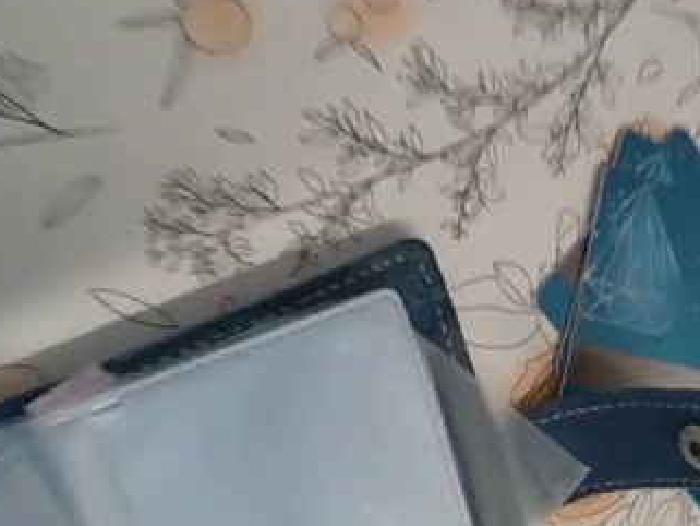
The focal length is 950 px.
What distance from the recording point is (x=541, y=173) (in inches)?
7.28

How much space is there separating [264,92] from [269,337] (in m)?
0.041

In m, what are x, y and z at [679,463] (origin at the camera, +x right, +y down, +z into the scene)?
(0.062, 0.038, 0.170)

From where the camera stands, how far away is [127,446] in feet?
0.475

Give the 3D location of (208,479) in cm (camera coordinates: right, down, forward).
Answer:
(-2.2, 3.4, 14.8)

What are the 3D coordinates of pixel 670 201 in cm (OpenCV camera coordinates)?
(6.9, -1.3, 19.7)

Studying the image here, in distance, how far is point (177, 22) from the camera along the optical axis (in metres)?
0.157

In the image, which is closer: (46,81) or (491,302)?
(46,81)

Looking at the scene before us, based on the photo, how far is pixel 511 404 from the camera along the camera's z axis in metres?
0.182

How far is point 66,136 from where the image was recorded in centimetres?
15.0

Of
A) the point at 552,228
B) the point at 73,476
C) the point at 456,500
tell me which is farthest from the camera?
the point at 552,228

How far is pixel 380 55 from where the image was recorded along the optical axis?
0.171m

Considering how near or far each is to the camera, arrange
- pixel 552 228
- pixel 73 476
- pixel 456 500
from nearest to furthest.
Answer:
pixel 73 476, pixel 456 500, pixel 552 228

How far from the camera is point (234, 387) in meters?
0.149

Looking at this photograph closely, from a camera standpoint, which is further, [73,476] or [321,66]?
[321,66]

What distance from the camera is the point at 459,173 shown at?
17.7cm

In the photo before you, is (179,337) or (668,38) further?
(668,38)

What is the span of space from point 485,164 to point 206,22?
2.20 inches

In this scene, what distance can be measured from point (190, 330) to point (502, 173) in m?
0.066

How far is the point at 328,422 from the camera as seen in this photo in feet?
0.509

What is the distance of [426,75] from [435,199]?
0.022 meters

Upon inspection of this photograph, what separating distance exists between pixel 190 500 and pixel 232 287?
0.035 metres

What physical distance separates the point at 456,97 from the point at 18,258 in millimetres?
81
